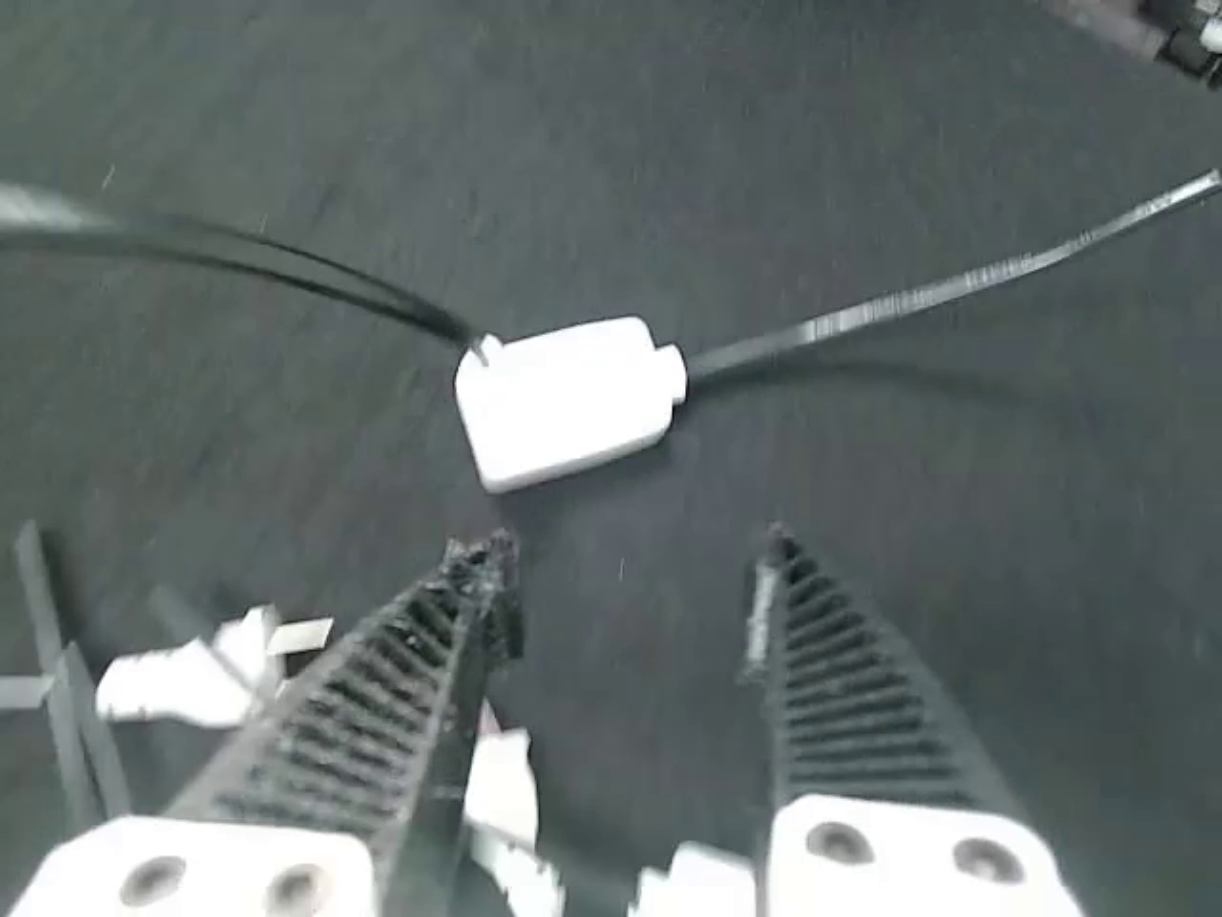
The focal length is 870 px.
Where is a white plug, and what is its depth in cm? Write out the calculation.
Location: (558, 402)
Endpoints: (465, 423), (681, 362)
Apparent span = √((681 − 465)² + (423 − 362)²) = 224 px
Actual span ≈ 5.7 cm
Distance from the camera = focal length × actual span / apparent span = 870 × 5.7 / 224 = 22.1 cm
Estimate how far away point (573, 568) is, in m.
0.216
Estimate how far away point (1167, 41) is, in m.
0.269
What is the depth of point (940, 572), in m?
0.223
